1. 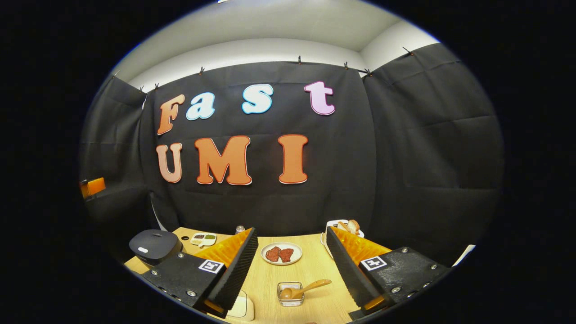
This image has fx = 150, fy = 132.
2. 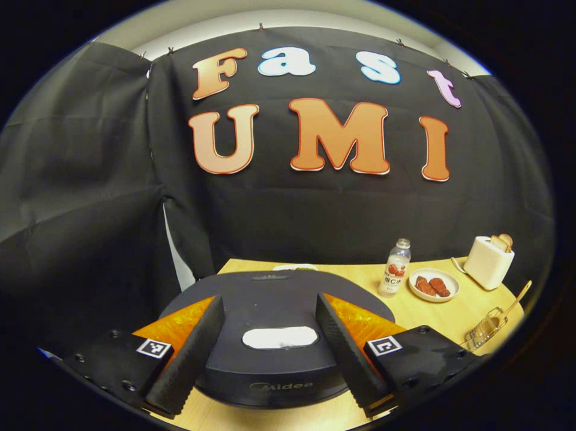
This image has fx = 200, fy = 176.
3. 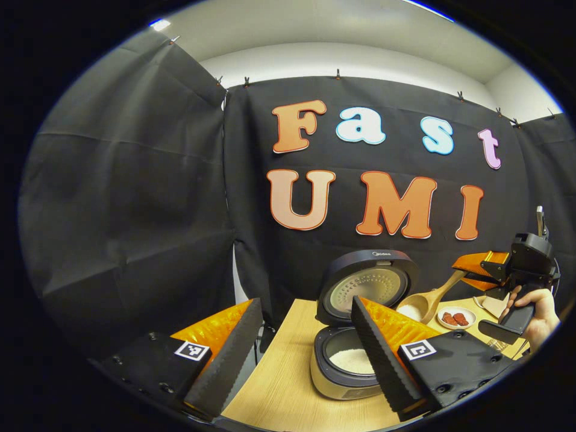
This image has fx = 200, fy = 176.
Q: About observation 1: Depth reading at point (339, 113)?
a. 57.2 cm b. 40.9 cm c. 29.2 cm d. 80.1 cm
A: d
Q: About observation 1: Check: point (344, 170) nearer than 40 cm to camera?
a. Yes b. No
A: b
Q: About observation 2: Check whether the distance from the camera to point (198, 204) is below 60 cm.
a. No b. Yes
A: a
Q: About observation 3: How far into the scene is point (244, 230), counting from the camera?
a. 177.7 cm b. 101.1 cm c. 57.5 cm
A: b
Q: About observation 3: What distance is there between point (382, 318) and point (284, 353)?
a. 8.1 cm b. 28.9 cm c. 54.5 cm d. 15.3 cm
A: c
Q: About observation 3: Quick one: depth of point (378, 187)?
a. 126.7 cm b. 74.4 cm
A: b
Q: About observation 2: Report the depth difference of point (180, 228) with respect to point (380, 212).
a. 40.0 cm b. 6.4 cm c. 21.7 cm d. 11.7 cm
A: c
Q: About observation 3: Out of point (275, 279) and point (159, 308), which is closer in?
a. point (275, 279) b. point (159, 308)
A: b
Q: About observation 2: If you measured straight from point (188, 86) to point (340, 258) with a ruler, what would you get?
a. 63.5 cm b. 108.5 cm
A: b
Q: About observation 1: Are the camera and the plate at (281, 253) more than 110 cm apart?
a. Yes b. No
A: b
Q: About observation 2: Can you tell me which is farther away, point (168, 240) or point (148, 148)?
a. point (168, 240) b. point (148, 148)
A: a
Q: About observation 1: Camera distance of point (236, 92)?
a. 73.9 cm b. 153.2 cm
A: a
